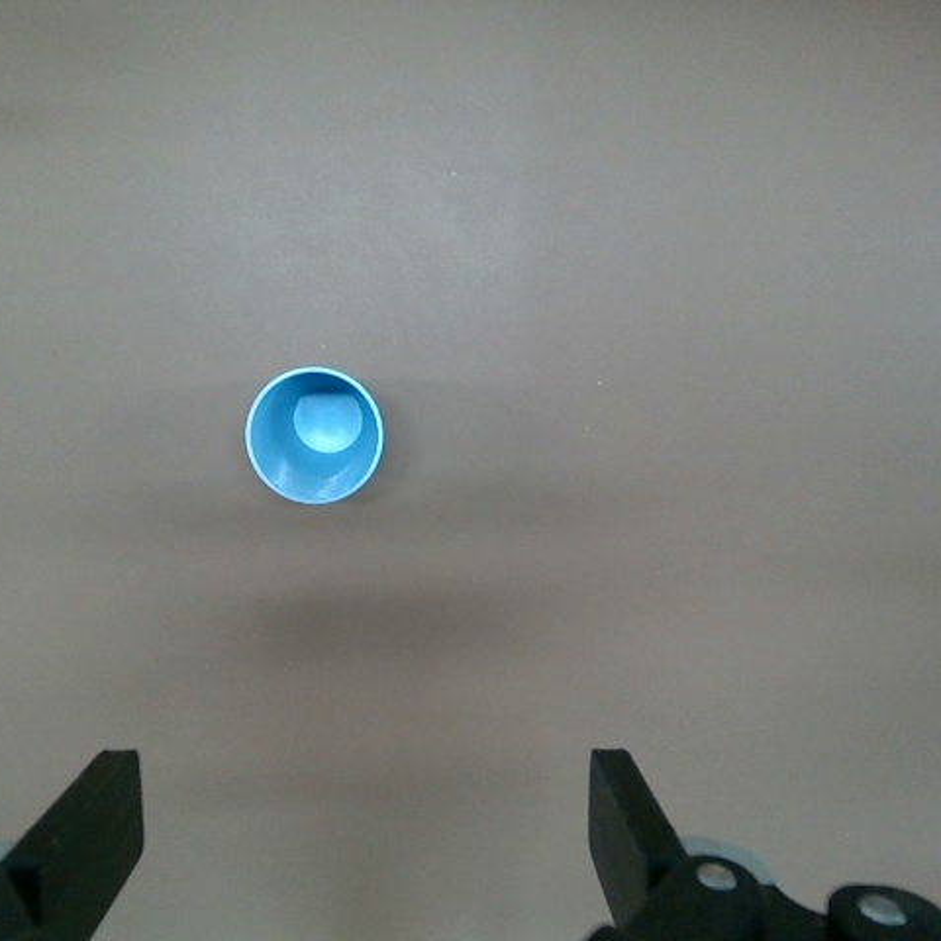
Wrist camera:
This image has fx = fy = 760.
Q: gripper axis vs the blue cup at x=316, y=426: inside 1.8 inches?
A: No.
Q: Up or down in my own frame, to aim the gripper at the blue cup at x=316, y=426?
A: up
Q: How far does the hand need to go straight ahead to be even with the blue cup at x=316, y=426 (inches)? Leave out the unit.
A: 14.9
